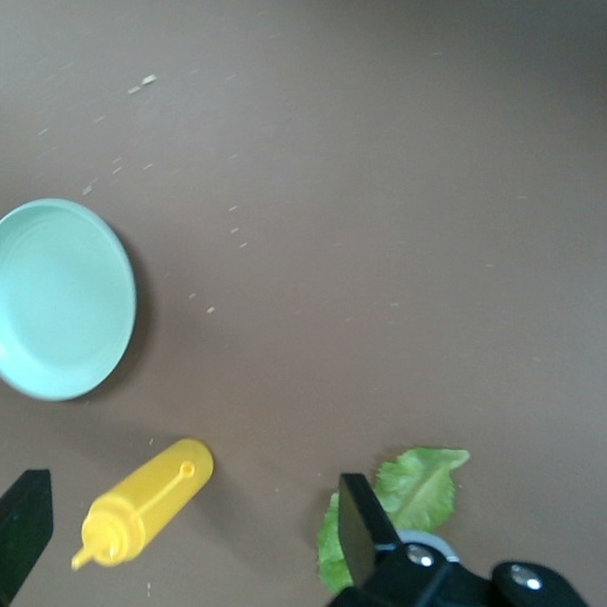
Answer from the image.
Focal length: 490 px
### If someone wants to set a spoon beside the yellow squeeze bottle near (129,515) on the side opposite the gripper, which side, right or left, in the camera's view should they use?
left

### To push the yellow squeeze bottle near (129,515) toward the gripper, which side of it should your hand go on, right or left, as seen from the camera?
left

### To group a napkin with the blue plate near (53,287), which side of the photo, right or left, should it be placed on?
left

